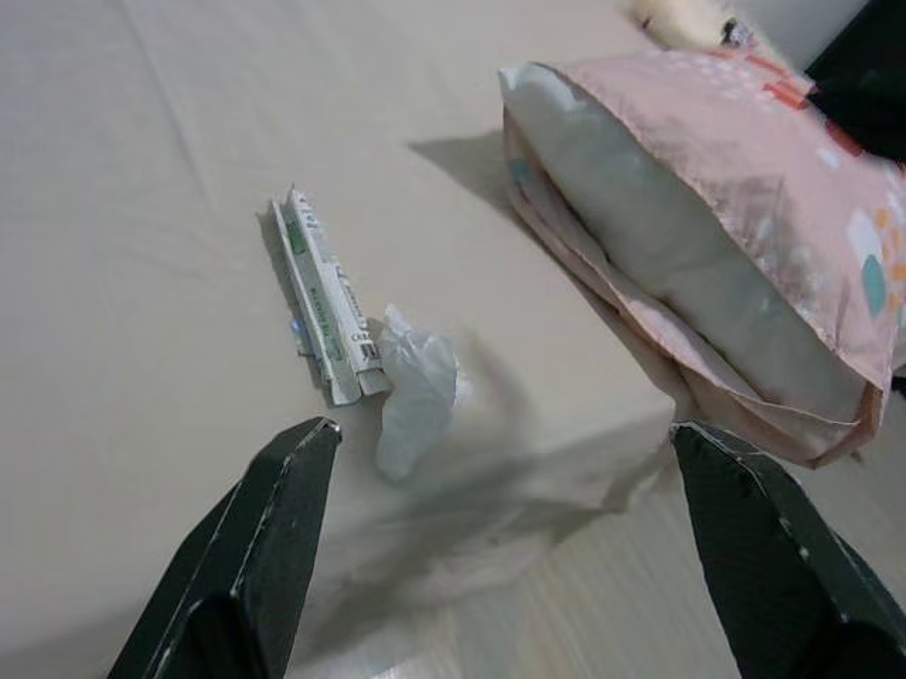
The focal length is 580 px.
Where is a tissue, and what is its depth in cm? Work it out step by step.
Location: (415, 385)
Endpoints: (390, 393), (458, 394)
Size in pixels = √((458 − 390)² + (394 − 393)²) = 68 px
Actual size ≈ 4.0 cm
Distance = focal length × actual size / size in pixels = 580 × 4.0 / 68 = 34.1 cm
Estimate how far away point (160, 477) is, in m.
0.262
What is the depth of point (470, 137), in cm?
55.7
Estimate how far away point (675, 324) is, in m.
0.486
